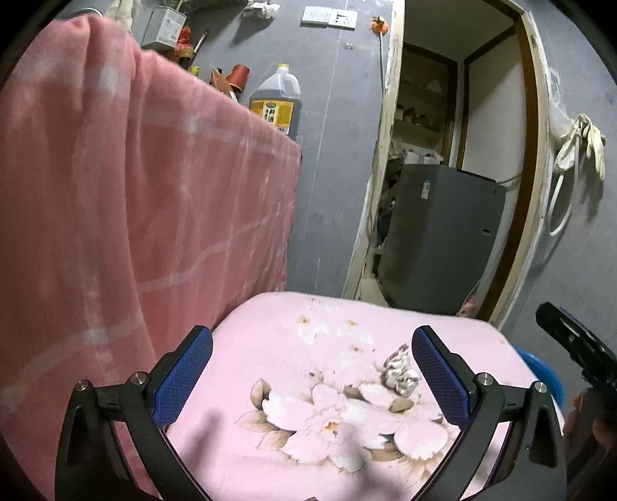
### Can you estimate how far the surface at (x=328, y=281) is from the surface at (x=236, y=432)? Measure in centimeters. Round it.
Around 64 centimetres.

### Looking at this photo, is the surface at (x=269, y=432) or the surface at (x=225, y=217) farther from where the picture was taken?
The surface at (x=225, y=217) is more distant.

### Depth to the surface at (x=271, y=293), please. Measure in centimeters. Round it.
The depth is 35 centimetres.

